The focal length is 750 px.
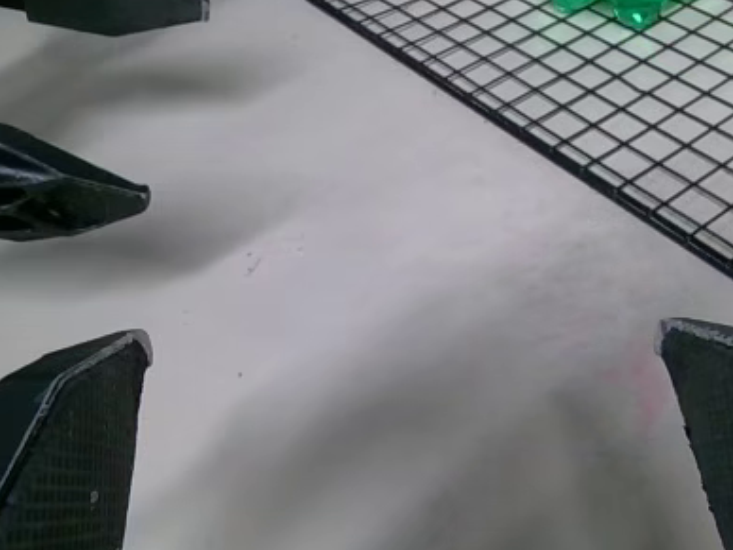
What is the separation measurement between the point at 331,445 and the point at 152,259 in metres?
0.082

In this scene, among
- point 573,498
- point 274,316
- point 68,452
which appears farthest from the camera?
point 274,316

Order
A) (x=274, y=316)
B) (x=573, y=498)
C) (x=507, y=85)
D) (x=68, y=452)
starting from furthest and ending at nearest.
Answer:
(x=507, y=85)
(x=274, y=316)
(x=573, y=498)
(x=68, y=452)

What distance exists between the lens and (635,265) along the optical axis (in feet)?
0.640

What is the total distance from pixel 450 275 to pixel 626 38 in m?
0.124

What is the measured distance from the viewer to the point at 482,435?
0.166 m

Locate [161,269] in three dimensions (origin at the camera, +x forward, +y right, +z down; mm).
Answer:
(210, -58, -2)

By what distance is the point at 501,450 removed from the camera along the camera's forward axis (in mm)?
163

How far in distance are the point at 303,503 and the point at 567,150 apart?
134mm

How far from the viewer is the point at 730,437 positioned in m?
0.087

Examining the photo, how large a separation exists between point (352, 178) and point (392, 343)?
6.4 cm

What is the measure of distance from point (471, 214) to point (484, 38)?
0.091 meters

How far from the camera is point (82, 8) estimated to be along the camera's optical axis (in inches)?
8.04

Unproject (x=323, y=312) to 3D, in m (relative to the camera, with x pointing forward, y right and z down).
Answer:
(0.194, -0.011, 0.010)

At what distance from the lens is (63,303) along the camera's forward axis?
20.5cm

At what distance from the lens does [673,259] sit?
194 mm

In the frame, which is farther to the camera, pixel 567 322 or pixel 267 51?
pixel 267 51

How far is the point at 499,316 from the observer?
7.42 inches

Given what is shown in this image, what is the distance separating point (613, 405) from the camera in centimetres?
16.8

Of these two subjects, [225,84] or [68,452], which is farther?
[225,84]

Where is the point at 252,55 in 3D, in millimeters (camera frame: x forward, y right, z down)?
(279, -43, -81)

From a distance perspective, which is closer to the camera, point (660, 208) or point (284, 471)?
point (284, 471)
